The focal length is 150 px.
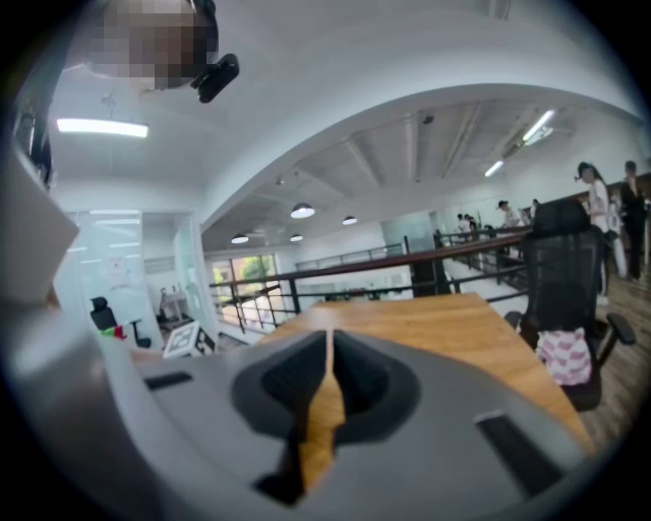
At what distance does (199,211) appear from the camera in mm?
2397

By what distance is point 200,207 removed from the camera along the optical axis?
95.13 inches

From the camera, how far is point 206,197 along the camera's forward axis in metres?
2.313

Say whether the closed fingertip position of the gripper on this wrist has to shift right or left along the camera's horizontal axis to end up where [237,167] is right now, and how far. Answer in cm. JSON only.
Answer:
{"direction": "left", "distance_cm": 125.8}

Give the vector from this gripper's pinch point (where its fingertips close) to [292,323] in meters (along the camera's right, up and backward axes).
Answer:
(-0.205, -0.326, -0.716)

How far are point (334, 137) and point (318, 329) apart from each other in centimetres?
153.8

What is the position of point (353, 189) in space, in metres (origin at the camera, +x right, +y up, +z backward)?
(1.011, 2.834, -6.131)

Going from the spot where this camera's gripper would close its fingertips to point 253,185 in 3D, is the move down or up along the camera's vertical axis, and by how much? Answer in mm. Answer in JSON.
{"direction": "up", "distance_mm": 962}

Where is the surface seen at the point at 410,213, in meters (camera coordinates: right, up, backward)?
(3.401, 1.837, -5.889)

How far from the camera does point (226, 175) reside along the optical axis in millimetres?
1917

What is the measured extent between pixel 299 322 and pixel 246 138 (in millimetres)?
2386

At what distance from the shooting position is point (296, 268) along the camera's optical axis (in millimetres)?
8396

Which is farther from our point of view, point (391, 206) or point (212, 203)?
point (391, 206)

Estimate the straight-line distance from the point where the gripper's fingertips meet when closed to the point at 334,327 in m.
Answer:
0.659

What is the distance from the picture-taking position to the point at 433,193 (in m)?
5.398

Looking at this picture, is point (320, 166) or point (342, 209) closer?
point (320, 166)

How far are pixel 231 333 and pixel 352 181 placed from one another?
19.222ft

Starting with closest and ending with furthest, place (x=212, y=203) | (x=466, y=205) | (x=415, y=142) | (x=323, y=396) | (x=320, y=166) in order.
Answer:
(x=323, y=396) < (x=212, y=203) < (x=415, y=142) < (x=320, y=166) < (x=466, y=205)

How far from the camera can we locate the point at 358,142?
340.2 centimetres

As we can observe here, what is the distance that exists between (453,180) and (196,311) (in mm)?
9329

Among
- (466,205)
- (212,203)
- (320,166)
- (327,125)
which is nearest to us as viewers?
(327,125)

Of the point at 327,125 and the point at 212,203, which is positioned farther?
the point at 212,203

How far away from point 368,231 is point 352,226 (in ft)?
2.626

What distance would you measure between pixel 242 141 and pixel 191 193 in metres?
1.596

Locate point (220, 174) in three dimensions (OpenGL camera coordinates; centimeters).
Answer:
(-180.5, 136.1, -203.9)

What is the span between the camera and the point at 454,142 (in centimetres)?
309.5

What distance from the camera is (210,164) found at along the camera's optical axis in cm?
230.3
